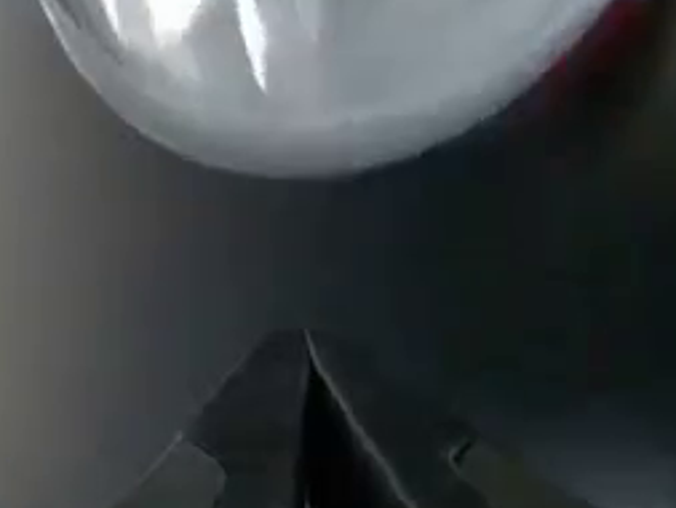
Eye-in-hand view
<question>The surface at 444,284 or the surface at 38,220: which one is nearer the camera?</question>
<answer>Closer: the surface at 444,284</answer>
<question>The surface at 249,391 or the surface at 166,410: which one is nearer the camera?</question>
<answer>Closer: the surface at 249,391</answer>
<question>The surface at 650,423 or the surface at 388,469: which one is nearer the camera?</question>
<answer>Closer: the surface at 388,469</answer>
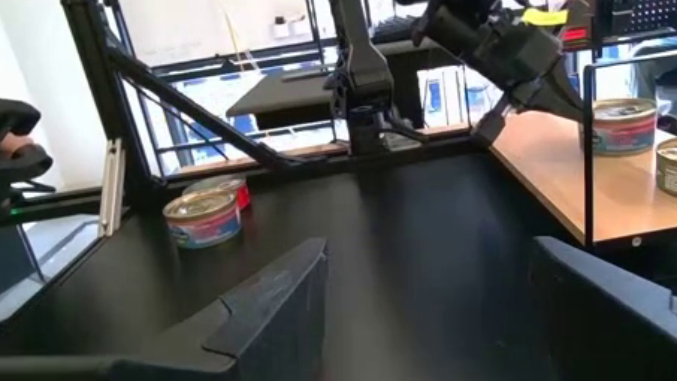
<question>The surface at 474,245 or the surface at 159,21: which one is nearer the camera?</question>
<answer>Closer: the surface at 474,245</answer>
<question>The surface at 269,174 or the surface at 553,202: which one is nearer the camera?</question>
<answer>Closer: the surface at 553,202</answer>
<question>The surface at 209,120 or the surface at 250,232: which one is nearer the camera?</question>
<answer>Closer: the surface at 250,232</answer>
